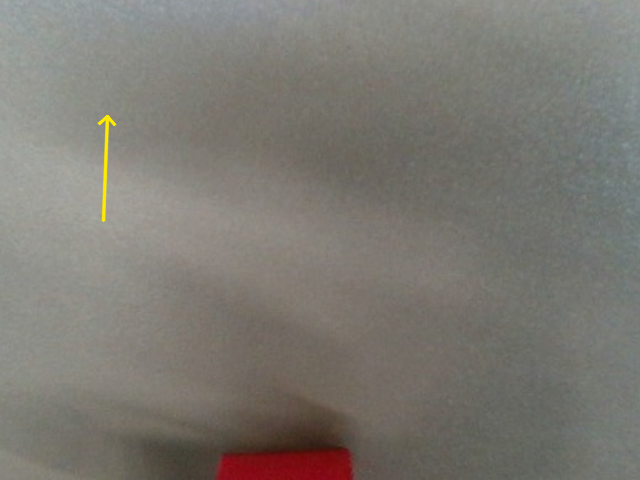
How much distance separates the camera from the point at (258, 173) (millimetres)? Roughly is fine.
147 millimeters.

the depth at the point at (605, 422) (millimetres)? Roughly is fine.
164 millimeters.

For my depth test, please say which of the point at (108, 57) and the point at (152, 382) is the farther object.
The point at (152, 382).

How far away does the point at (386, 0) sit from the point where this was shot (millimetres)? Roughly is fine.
135 millimeters.

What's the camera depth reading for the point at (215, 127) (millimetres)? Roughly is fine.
144 millimeters.

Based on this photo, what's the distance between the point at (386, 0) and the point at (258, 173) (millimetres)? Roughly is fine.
45 millimeters.

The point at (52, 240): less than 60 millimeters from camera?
No.

